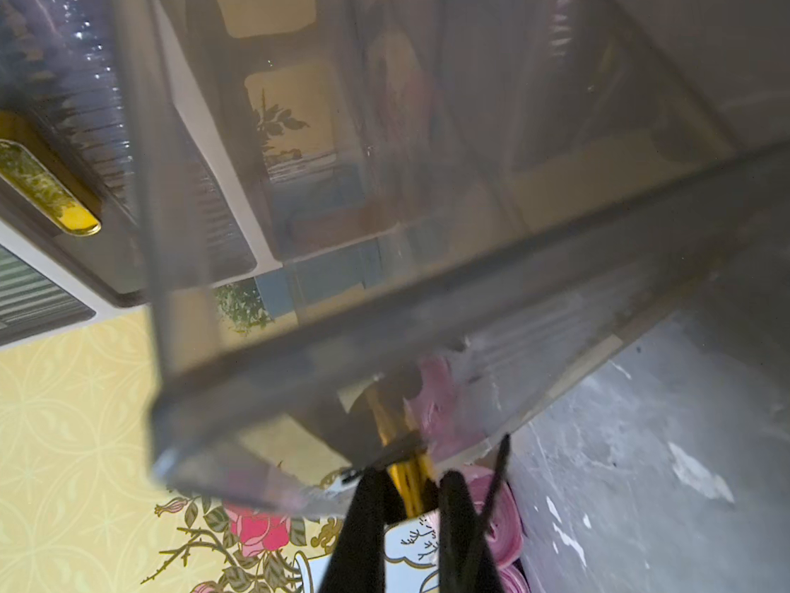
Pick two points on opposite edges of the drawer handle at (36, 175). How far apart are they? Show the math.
Real span ≈ 1.8 cm
Edges: (20, 194), (55, 154)
Span in the image = √((55 - 20)² + (194 - 154)²) = 53 px
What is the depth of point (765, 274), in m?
0.07
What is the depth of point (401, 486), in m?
0.09
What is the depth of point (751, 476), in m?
0.08
